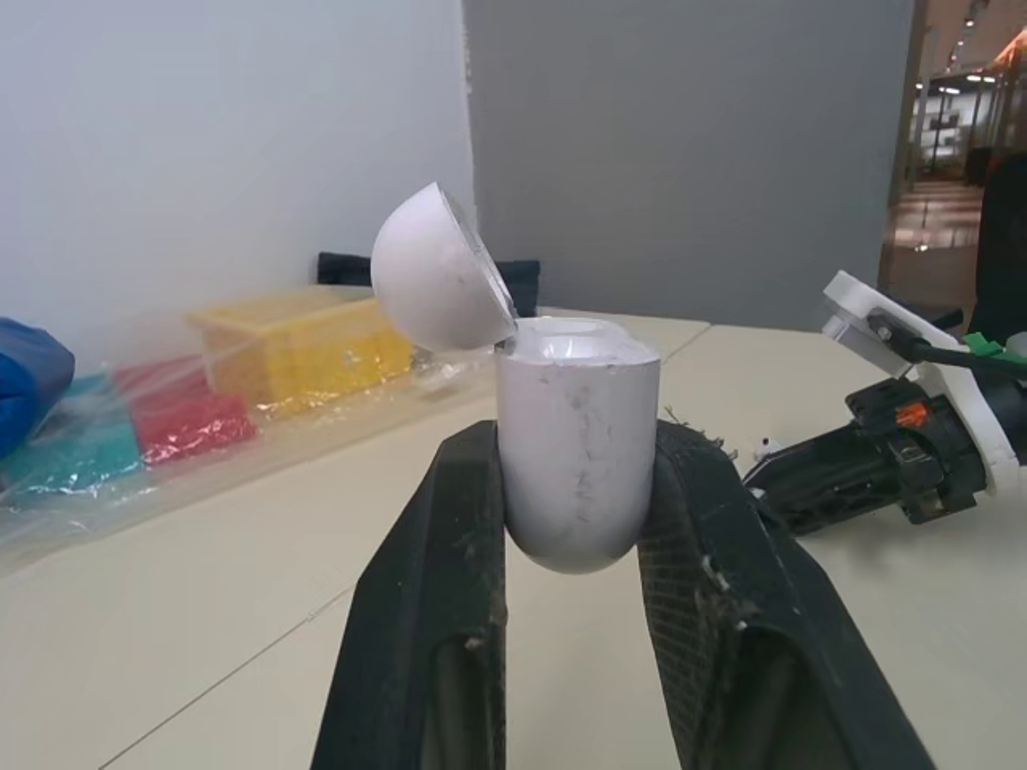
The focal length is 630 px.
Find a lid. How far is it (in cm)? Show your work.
Position in the image: (442, 267)
Opposite edges: (395, 212), (476, 348)
Apparent size = √((476 − 395)² + (348 − 212)²) = 158 px
Actual size ≈ 2.0 cm
Distance from the camera = focal length × actual size ÷ apparent size = 630 × 2.0 ÷ 158 = 8.0 cm
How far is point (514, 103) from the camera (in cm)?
89.7
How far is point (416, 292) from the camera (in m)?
0.078
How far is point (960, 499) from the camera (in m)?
0.258
